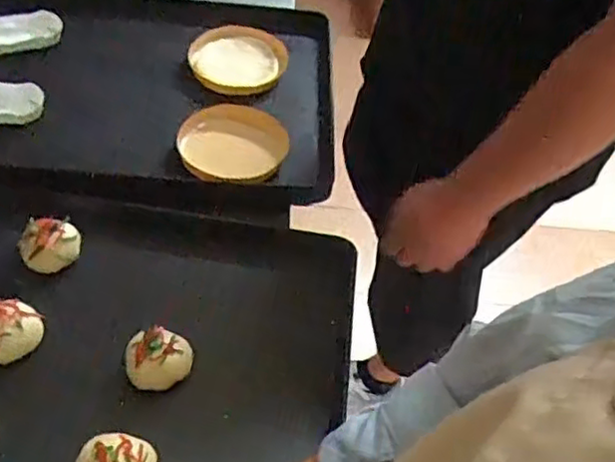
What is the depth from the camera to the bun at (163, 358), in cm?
69.9
